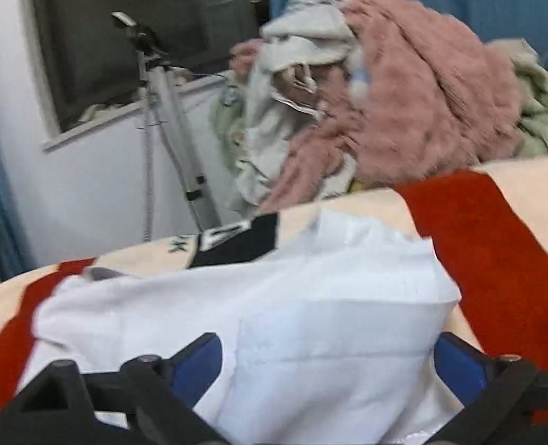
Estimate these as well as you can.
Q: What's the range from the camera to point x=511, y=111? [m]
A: 0.83 metres.
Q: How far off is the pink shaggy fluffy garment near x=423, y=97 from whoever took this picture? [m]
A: 0.78 metres.
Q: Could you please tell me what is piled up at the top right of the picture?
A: A heap of clothes or fabrics
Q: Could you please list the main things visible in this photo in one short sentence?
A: A white cloth, dark gripper fingers with blue parts, a red, cream and black patterned surface, a heap of fabrics, a metal stand and a window.
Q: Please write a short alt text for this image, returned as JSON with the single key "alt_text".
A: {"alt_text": "A white cloth between two dark gripper fingers, in front of a red and cream surface with a heap of fabrics behind it."}
